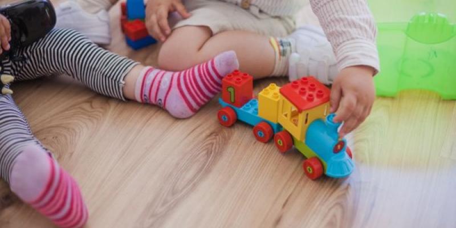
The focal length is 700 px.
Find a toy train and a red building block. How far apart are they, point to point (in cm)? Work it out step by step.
Toy train: pixel (290, 120), depth: about 79.4 cm
Red building block: pixel (306, 93), depth: about 76.5 cm
Offset across the image: about 3.3 cm
Depth offset = 79.4 - 76.5 = 2.9 cm
Total distance = sqrt(offset across the image^2 + depth offset^2) = sqrt(3.3^2 + 2.9^2) = 4.4 cm
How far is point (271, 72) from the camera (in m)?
0.951
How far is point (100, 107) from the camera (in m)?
0.913
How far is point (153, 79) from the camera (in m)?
0.890
